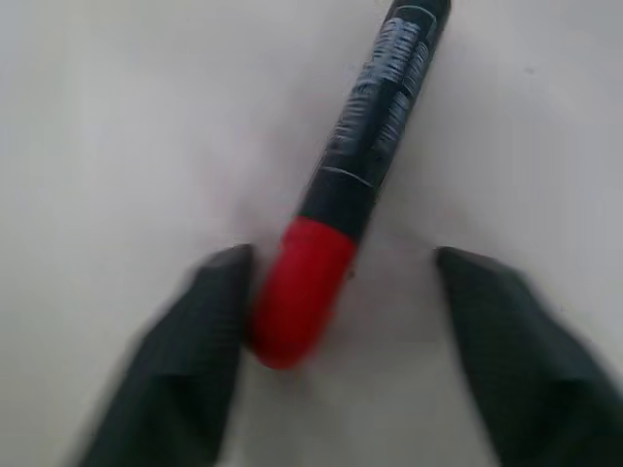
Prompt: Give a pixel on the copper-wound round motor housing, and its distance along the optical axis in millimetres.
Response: I can't spot any copper-wound round motor housing.

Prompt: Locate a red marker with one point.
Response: (351,165)

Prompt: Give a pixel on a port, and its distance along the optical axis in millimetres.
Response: I don't see a port.

